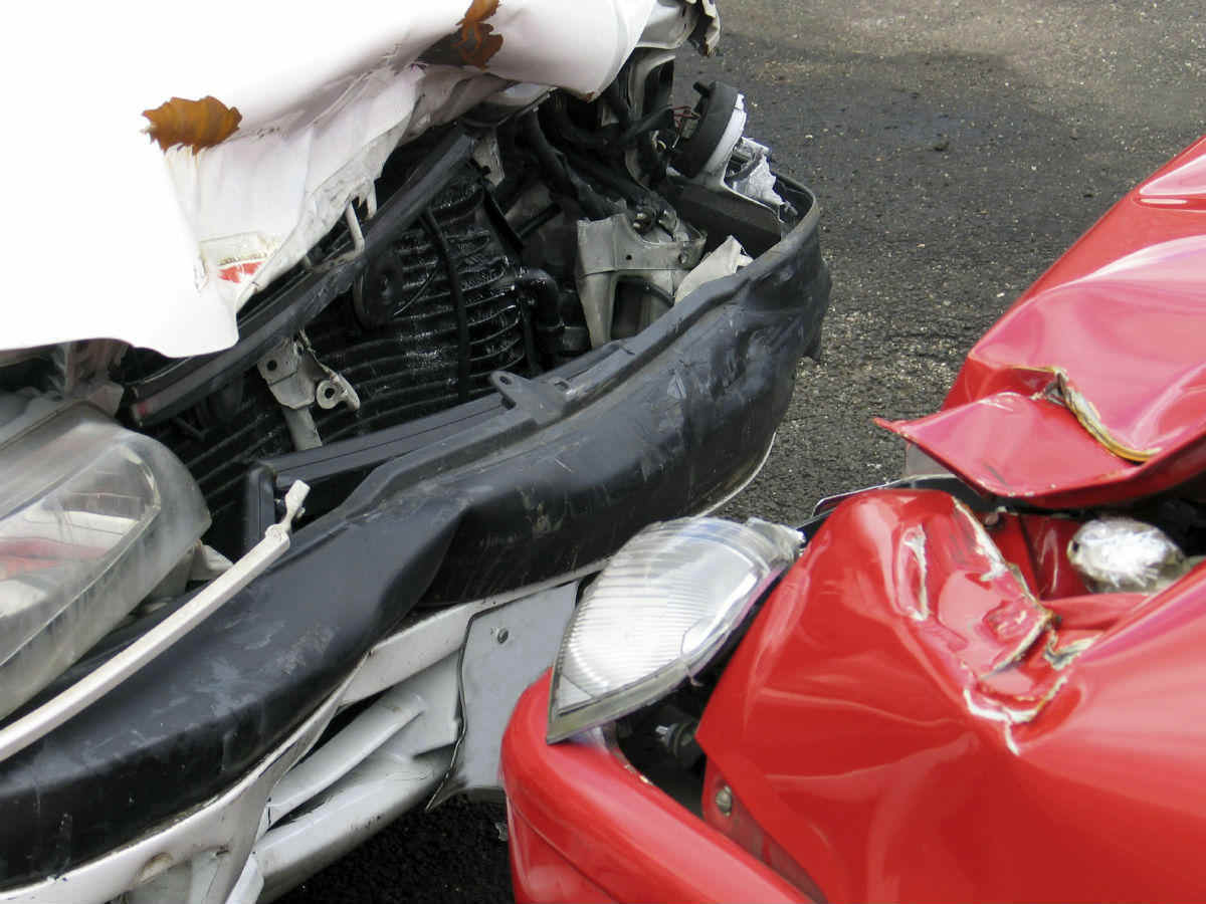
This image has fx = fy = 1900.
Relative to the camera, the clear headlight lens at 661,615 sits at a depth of 5.1 feet.
